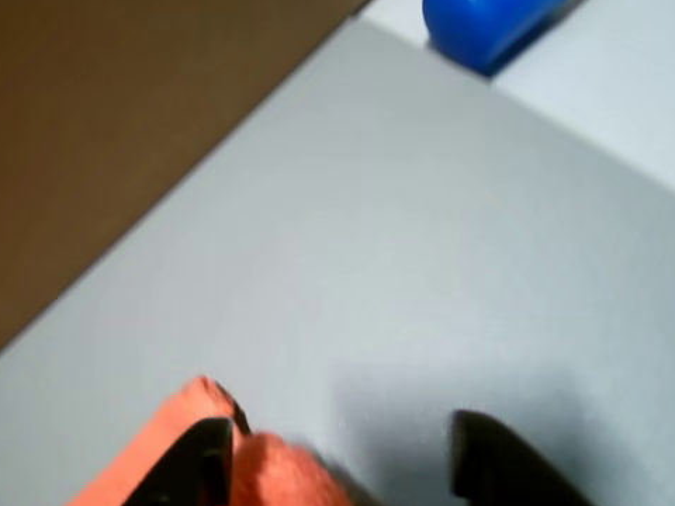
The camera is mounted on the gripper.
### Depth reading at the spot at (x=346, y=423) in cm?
About 18.5 cm

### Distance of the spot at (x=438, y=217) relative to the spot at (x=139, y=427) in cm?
About 7.9 cm

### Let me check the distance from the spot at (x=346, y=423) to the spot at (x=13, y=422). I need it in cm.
About 8.0 cm

